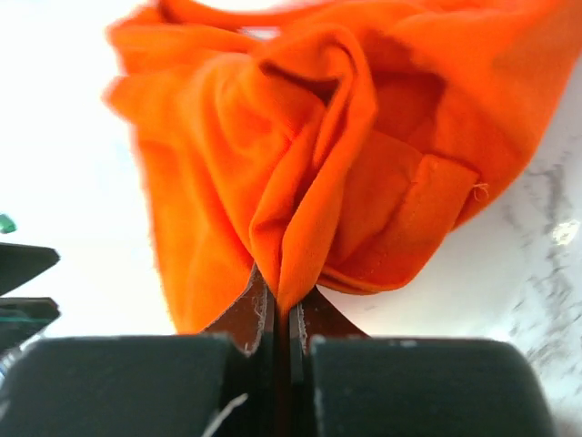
depth check: point (416, 225) vs point (92, 130), which is farther
[A] point (416, 225)
[B] point (92, 130)
[B]
depth check: point (356, 92) vs point (434, 262), which is farther
[A] point (356, 92)
[B] point (434, 262)
[B]
depth check: point (554, 47) vs point (156, 14), which is farther
[A] point (156, 14)
[B] point (554, 47)
[A]
Could you estimate how far point (297, 105) is from the camera?
[A] 131 mm
[B] 87 mm
[C] 196 mm
[A]
